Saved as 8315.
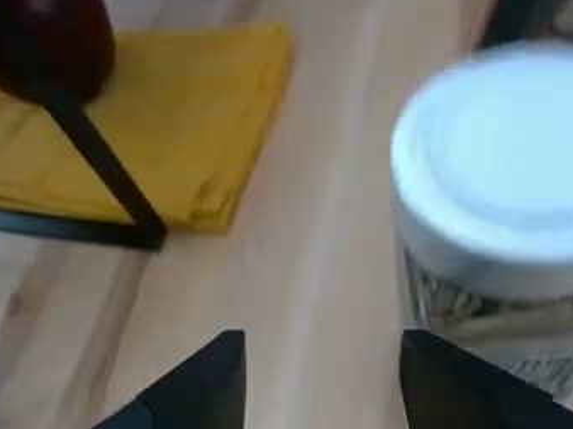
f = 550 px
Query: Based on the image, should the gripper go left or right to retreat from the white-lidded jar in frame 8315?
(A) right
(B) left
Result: B
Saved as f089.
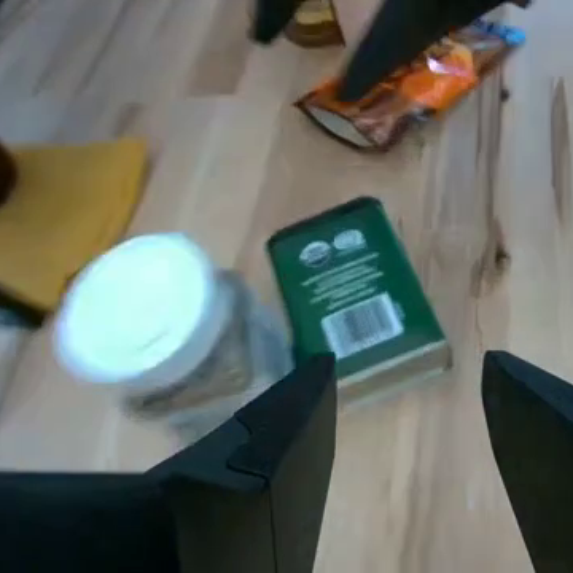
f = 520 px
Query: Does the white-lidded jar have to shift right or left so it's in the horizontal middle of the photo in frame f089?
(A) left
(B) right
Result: B
